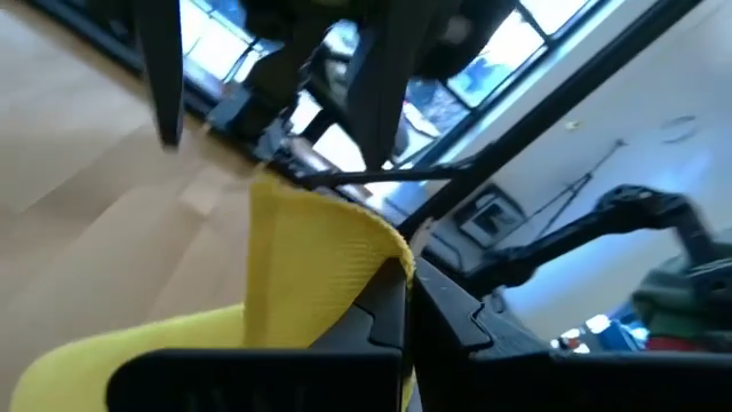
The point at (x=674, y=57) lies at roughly 2540 millimetres from the camera.
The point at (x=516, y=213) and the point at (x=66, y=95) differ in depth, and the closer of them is the point at (x=66, y=95).
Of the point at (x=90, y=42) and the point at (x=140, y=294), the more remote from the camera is the point at (x=90, y=42).
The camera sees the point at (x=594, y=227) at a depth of 628 millimetres.
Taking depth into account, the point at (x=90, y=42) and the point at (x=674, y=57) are 3319 millimetres apart.
